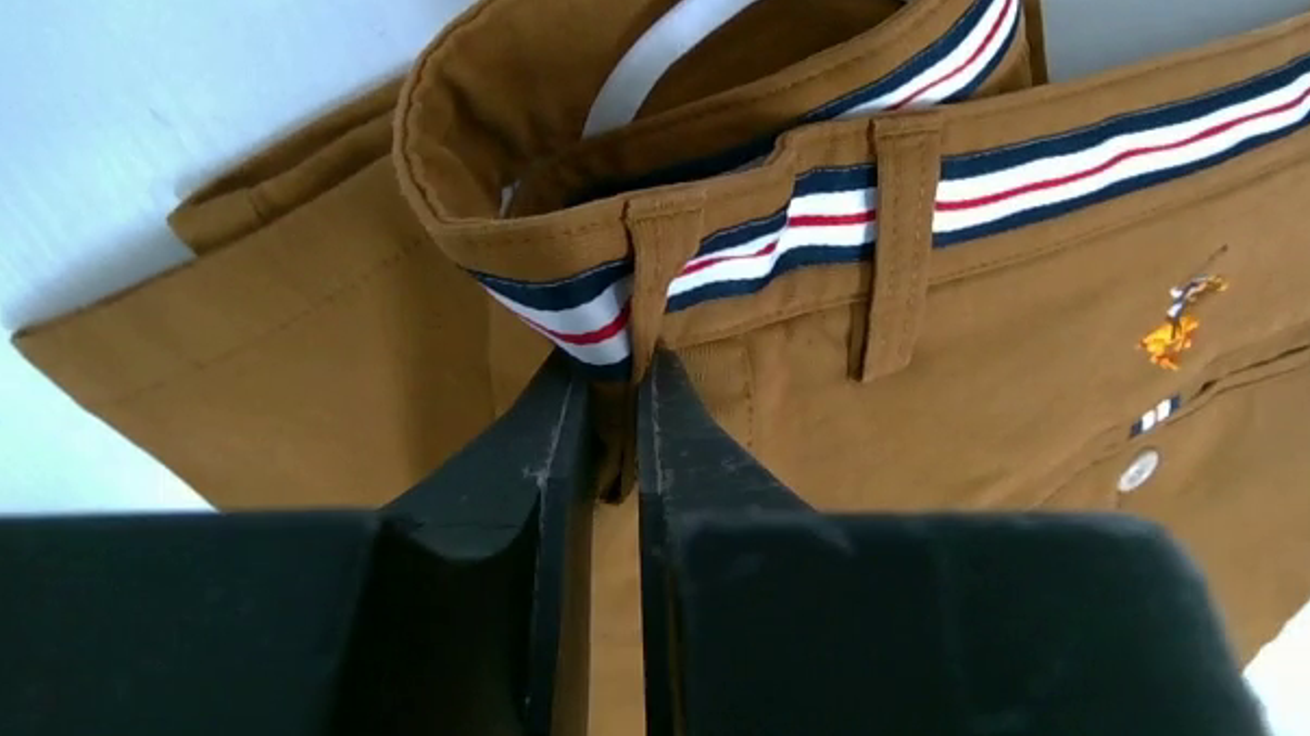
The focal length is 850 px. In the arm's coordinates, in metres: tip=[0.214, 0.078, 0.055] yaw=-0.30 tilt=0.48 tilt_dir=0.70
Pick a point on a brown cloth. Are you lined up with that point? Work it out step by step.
Brown cloth: pixel (952, 281)
Where the gripper would land: (572, 245)
Gap right in the image ≈ 0.071 m
Gap up in the image ≈ 0.001 m
Image right, in the arm's axes = (cos(yaw), sin(yaw)) = (cos(-0.30), sin(-0.30)) = (0.955, -0.296)
Image up, in the arm's axes = (-sin(yaw), cos(yaw)) = (0.296, 0.955)
Move = gap right * image right + gap up * image up = 0.071 * (0.955, -0.296) + 0.001 * (0.296, 0.955) = (0.068, -0.020) m
Goal = tip + move = (0.214, 0.078) + (0.068, -0.020) = (0.282, 0.058) m
Length of the move = sqrt(0.068^2 + (-0.020)^2) = 0.071 m
Lined up (within 0.02 m)? 0.071 >= 0.02, so no
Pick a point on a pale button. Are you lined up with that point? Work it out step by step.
Pale button: pixel (1145, 461)
Where the gripper would land: (572, 245)
Gap right in the image ≈ 0.155 m
Gap up in the image ≈ -0.075 m
Image right, in the arm's axes = (cos(yaw), sin(yaw)) = (cos(-0.30), sin(-0.30)) = (0.955, -0.296)
Image up, in the arm's axes = (-sin(yaw), cos(yaw)) = (0.296, 0.955)
Move = gap right * image right + gap up * image up = 0.155 * (0.955, -0.296) + (-0.075) * (0.296, 0.955) = (0.126, -0.118) m
Goal = tip + move = (0.214, 0.078) + (0.126, -0.118) = (0.340, -0.040) m
Length of the move = sqrt(0.126^2 + (-0.118)^2) = 0.173 m
Lined up (within 0.02 m)? 0.173 >= 0.02, so no
